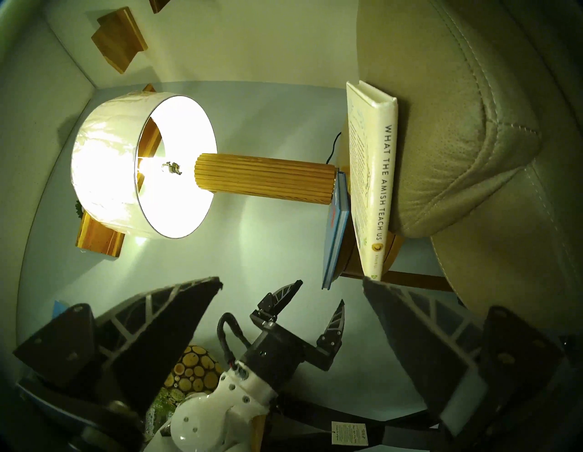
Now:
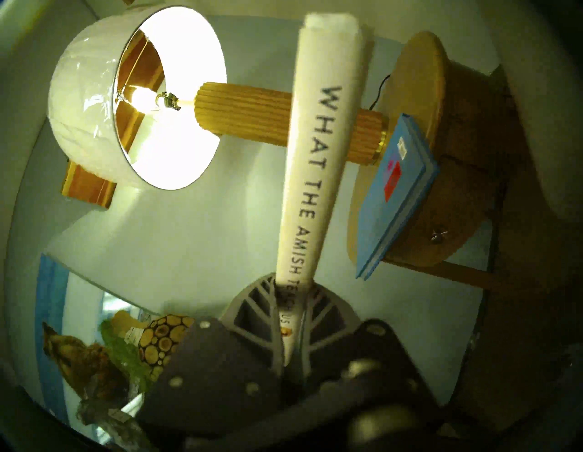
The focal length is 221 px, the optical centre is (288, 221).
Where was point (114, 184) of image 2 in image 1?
[122, 235]
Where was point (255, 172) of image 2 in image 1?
[245, 215]
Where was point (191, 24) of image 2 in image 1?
[183, 105]
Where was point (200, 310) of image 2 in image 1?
[206, 341]
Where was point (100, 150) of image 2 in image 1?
[124, 211]
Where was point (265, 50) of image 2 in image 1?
[245, 112]
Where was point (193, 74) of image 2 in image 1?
[188, 142]
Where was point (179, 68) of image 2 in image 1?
[176, 137]
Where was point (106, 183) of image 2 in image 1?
[115, 235]
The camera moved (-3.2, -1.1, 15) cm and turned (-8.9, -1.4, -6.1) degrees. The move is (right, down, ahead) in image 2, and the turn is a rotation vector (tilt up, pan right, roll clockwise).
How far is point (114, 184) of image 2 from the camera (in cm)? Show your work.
Match in image 1: (122, 235)
Lens distortion: too large to triangulate
Depth ≈ 87.7 cm
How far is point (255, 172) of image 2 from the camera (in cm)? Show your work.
Match in image 1: (245, 215)
Lens distortion: small
Without the rotation = (245, 215) rotated by (8.9, 1.4, 6.1) degrees = (253, 176)
Shift in y = 176 − 172 = 4 px, too small to triangulate
Depth ≈ 85.8 cm
